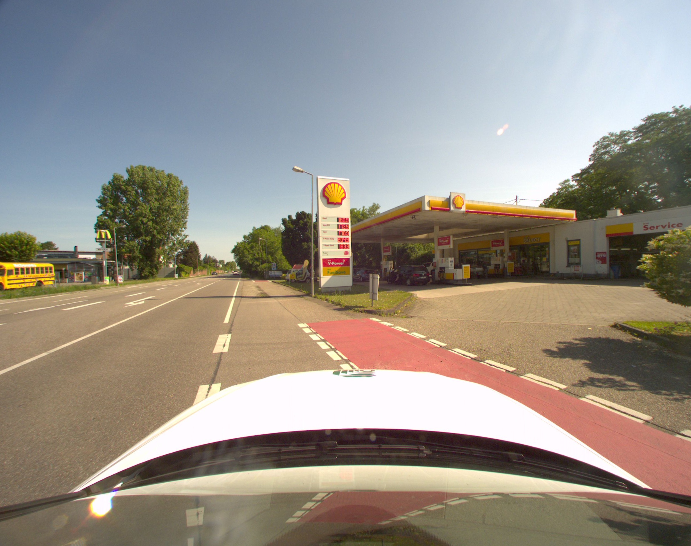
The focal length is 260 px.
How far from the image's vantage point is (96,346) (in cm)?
531

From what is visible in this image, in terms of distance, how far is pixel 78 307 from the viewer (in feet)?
37.2

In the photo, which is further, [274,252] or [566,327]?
[274,252]

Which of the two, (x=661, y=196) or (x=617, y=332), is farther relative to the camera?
(x=661, y=196)

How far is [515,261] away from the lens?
24.8 m

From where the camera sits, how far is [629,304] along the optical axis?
378 inches

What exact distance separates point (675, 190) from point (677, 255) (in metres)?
39.1

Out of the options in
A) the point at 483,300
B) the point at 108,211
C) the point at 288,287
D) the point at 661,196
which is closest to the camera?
the point at 483,300

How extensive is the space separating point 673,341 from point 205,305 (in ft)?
47.9

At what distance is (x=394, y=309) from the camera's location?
9.99 metres

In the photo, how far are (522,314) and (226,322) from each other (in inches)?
378

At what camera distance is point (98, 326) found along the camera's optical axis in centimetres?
733

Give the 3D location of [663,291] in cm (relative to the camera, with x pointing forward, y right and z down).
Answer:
(500, 605, 39)

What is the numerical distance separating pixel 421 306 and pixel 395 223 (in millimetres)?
9739

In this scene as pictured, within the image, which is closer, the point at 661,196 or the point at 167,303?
the point at 167,303

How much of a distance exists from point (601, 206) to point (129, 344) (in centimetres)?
5591

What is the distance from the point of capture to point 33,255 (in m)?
29.4

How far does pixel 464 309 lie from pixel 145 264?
236ft

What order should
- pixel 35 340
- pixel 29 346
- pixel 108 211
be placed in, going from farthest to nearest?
pixel 108 211 > pixel 35 340 > pixel 29 346

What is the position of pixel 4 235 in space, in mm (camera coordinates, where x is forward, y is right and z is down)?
(27998, -37400, -3869)

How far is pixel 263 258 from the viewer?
58.6 m

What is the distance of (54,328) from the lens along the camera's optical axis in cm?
705

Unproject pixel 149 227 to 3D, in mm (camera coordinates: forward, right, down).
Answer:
(54684, -42385, -9120)
